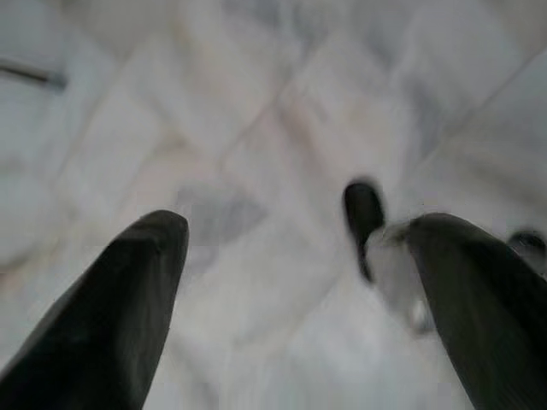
The distance between the lens and the spot at (379,149) is 61.3 cm.
When the spot at (92,40) and the spot at (297,27) are compared by distance to the camera, the closer is the spot at (297,27).
Of the spot at (29,176) and the spot at (186,180), the camera is farther from the spot at (29,176).
The camera sees the spot at (313,133) at a depth of 62.6 cm.
Seen from the camera, the spot at (308,302) lies at a depth of 64.0 cm.
The segment joining the spot at (186,180) and the spot at (297,27) has a length of 34.3 cm.
